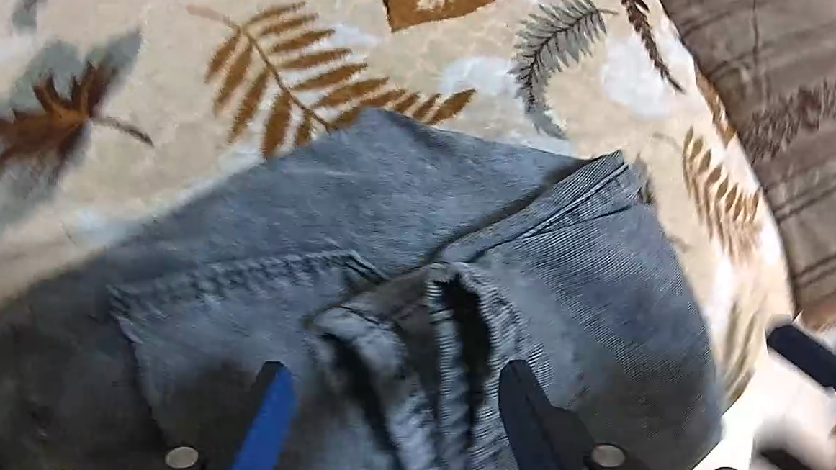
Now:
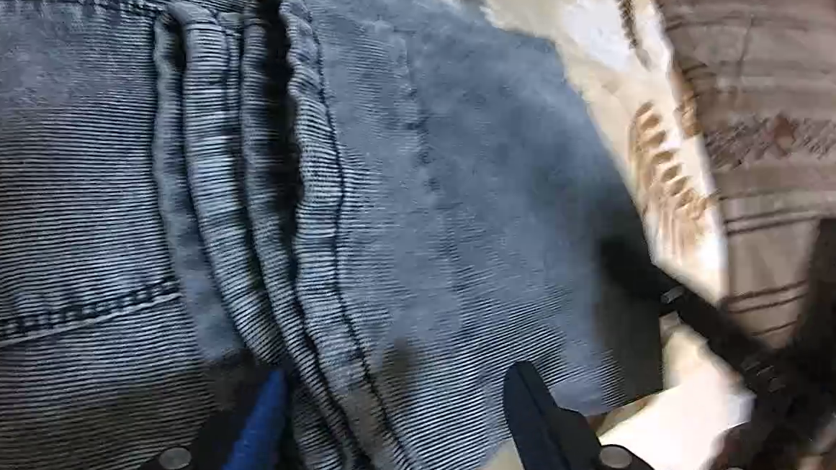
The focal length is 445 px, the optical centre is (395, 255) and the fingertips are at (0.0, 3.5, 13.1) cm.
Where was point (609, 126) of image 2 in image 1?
[667, 178]
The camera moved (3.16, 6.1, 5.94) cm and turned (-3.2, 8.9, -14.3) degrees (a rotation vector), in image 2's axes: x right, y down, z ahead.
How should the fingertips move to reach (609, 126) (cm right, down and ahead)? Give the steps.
Same point in image 1: (667, 178)
Lens distortion: too large to triangulate
Depth ≈ 28.9 cm
Right of the camera ≈ 15.7 cm
Down from the camera ≈ -9.5 cm
From the fingertips = (right, down, depth) - fingertips = (15.7, -9.5, 28.9) - (0.0, 3.5, 13.1) = (15.7, -13.0, 15.8) cm
Would the fingertips close on that exact spot? no
